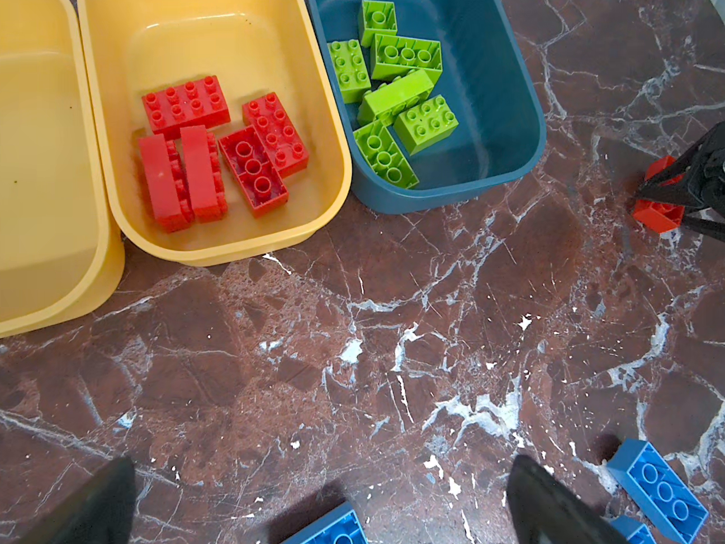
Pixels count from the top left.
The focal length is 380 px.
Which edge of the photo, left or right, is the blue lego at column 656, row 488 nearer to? right
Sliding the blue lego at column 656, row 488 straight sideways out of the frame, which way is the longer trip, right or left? left
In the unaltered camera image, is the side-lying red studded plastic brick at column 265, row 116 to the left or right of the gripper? left
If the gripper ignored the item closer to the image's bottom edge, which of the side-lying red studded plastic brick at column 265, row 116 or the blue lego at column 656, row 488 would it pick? the side-lying red studded plastic brick
